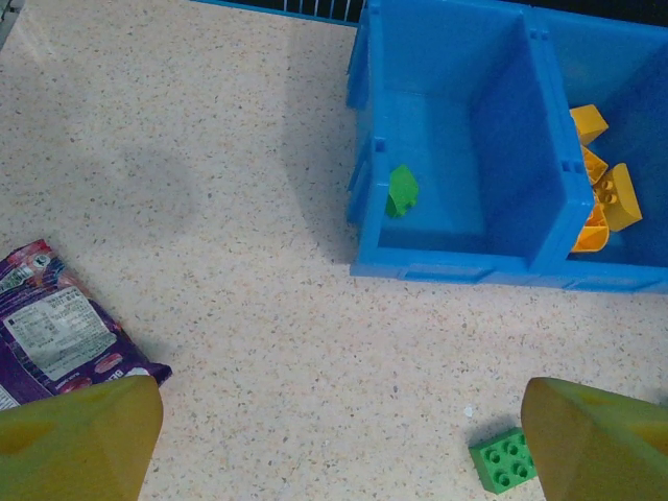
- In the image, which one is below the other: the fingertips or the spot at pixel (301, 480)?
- The spot at pixel (301, 480) appears below the fingertips in the image.
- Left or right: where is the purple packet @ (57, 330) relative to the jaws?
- Going by the photo, left.
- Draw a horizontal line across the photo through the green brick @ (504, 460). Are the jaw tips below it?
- No.
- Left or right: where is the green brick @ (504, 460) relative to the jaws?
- Going by the photo, right.
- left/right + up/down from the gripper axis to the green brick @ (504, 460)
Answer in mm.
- The gripper should go 125 millimeters right and 207 millimeters down.
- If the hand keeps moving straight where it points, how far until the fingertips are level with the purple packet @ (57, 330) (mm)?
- It's 158 millimeters.
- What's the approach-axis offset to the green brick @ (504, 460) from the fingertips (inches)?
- Roughly 5 inches ahead of the tips.
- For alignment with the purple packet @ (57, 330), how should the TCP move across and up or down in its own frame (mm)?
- It's 201 millimeters left and 108 millimeters down.
